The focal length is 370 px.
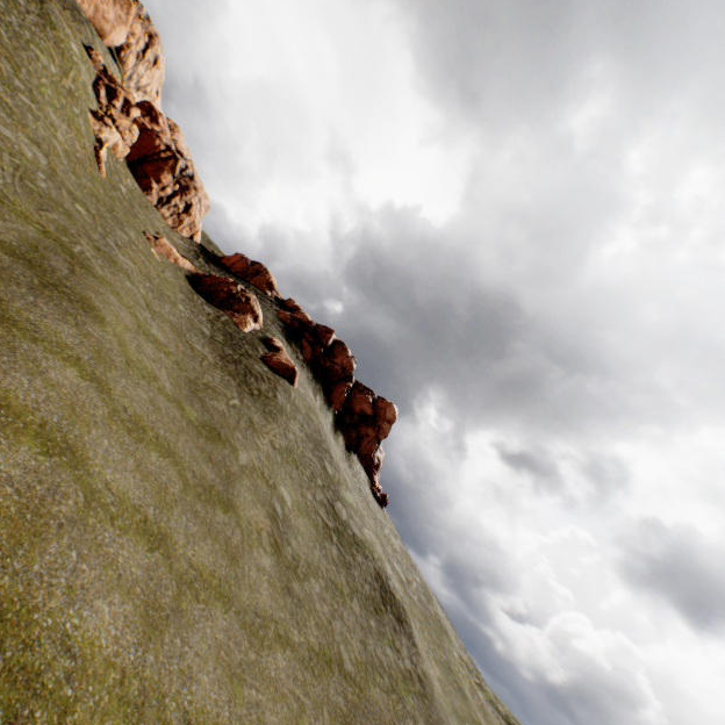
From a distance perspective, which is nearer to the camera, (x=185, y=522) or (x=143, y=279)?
(x=185, y=522)

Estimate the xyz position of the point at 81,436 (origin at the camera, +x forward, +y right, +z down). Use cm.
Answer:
(770, -582, 152)

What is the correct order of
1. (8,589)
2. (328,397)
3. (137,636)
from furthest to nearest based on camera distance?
(328,397) > (137,636) > (8,589)

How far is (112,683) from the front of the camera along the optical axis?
5.56 metres

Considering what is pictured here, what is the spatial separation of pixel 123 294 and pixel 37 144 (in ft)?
27.5

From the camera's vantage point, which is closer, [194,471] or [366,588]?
[194,471]

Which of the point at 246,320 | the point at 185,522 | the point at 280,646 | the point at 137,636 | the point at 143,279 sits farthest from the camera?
the point at 246,320

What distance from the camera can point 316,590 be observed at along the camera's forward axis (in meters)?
15.3

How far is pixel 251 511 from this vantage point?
14.0 metres

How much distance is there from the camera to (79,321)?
1042cm

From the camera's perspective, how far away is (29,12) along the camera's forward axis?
19846 millimetres

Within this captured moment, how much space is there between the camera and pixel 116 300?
45.7 ft

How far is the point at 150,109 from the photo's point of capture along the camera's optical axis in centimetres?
3500

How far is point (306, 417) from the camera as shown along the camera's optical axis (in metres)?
26.2

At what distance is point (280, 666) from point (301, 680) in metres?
1.24

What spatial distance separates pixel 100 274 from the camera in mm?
14031

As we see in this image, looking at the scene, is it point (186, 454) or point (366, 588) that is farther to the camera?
point (366, 588)

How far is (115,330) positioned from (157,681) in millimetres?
9965

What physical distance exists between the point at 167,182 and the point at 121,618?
3774 cm

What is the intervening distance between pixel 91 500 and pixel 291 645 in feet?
27.8

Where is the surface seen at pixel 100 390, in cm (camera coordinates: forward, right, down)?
(947, -668, 72)

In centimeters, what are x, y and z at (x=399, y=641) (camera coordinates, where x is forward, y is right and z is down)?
(1853, 177, 1381)

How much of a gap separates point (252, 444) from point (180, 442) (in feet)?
18.9
